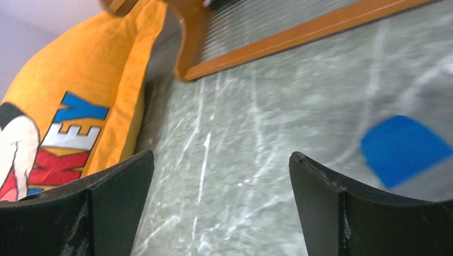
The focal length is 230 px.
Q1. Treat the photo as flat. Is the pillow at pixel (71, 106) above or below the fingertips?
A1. In the photo, the pillow at pixel (71, 106) is above the fingertips.

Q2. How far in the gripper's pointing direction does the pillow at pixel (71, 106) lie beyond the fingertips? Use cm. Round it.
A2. Something like 19 cm.

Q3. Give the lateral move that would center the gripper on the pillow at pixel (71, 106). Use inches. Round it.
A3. 10 in to the left, more or less.

